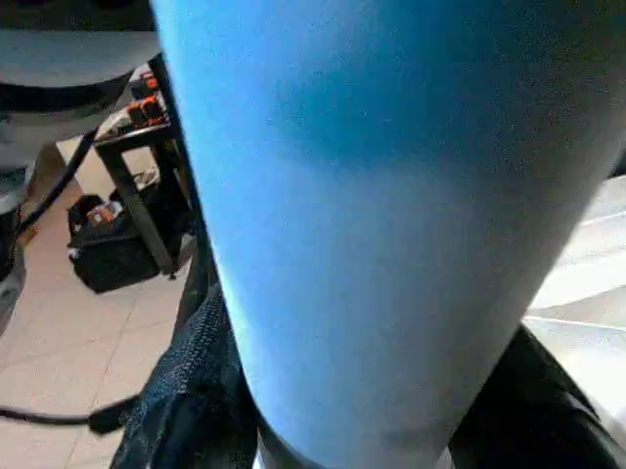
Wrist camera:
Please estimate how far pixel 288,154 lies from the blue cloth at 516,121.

Not in the image

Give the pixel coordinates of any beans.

Can't see any beans

I'm wondering how far pixel 352,206 is from pixel 321,118.

Around 0.9 cm

